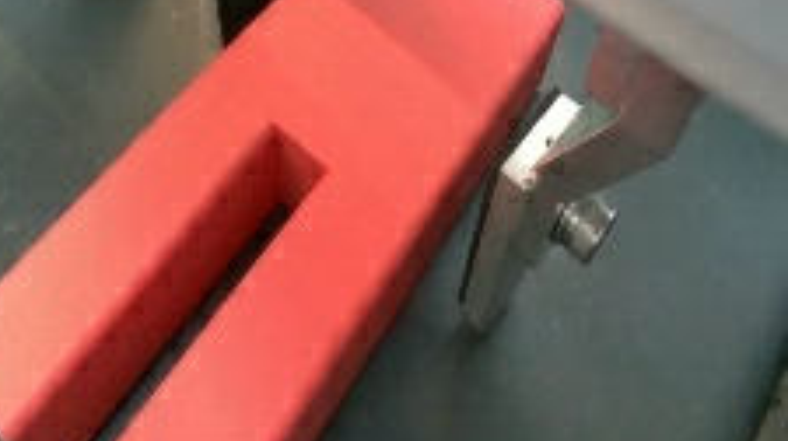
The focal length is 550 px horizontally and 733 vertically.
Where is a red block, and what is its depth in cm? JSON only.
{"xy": [376, 96], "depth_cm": 13.4}
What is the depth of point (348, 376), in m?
0.121
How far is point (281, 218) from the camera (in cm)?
14.7
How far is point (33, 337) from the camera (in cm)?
10.8
